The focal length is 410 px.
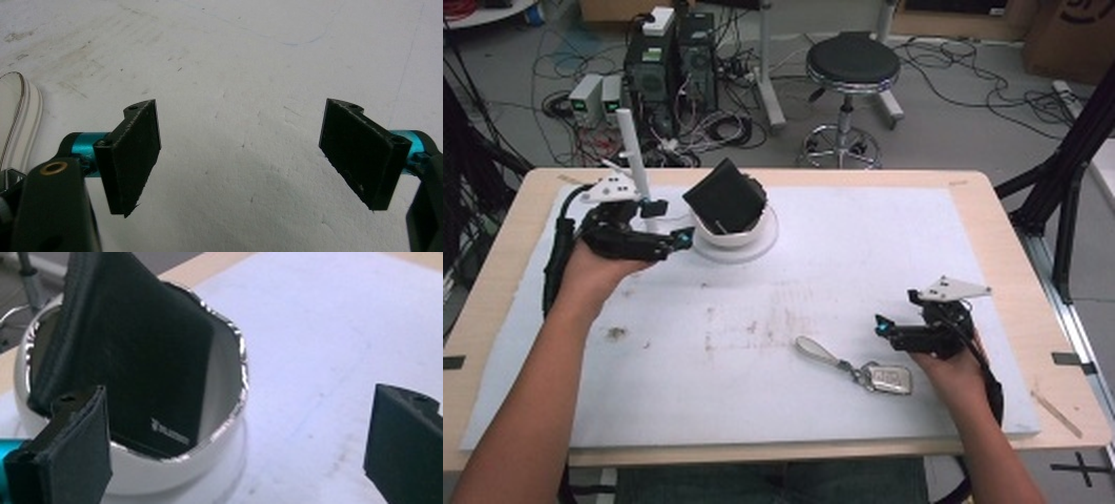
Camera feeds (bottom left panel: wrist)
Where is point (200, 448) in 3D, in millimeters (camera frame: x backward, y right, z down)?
(-211, -11, 37)

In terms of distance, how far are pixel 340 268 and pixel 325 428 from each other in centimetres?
28.1

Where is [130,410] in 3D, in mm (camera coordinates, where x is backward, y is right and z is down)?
(-205, -46, 17)

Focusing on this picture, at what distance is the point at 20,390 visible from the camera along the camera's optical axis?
0.655ft

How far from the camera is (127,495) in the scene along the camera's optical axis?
0.229m

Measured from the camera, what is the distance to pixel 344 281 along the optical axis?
0.506 meters

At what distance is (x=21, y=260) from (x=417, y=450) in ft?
3.989

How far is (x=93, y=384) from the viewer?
0.185m

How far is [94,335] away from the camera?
0.190 metres

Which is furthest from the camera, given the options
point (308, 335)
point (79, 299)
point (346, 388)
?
point (308, 335)

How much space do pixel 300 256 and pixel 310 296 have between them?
99 millimetres

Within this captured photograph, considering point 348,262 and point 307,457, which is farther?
point 348,262

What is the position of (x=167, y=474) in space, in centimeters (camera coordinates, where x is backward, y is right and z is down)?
(-21.3, -2.9, 5.2)

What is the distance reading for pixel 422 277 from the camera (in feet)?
1.717

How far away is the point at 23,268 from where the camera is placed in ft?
3.647

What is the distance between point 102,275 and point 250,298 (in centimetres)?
28.3

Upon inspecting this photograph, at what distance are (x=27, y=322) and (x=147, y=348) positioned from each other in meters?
1.264

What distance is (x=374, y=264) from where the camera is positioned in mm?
543

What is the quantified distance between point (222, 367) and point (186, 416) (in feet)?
0.134

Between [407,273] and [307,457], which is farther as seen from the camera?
[407,273]

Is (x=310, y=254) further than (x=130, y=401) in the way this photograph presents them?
Yes

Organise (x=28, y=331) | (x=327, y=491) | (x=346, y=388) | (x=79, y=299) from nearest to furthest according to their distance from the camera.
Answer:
(x=79, y=299) → (x=28, y=331) → (x=327, y=491) → (x=346, y=388)

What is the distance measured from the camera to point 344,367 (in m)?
0.382
